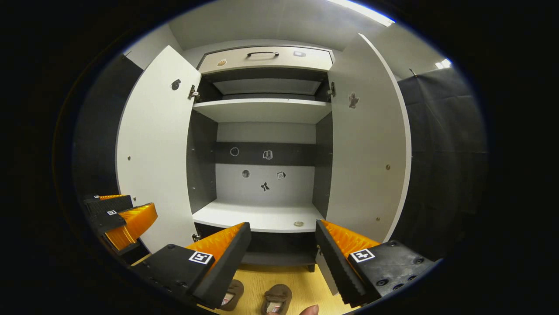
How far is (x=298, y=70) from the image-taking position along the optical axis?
1.283 ft

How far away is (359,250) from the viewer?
74mm

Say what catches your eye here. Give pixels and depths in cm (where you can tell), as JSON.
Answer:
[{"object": "shoe cabinet", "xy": [262, 109], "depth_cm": 47.8}, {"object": "dark handle", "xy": [263, 54]}]

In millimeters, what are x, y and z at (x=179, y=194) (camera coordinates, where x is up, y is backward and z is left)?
(-115, -337, 309)

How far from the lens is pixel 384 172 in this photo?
177 mm

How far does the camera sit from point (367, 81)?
7.59 inches

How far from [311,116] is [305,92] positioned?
18.7 centimetres

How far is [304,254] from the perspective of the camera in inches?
18.19

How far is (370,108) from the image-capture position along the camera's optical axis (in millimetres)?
206

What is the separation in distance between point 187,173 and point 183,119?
0.674ft

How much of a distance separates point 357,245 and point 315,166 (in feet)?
1.974

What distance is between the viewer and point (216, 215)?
465mm

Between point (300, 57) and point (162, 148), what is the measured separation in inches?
21.58

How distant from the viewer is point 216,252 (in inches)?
3.14

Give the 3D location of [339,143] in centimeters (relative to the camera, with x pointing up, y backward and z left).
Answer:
(5.5, -35.5, -16.2)

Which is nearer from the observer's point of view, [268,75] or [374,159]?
[374,159]

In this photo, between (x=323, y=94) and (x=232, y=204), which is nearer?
(x=323, y=94)
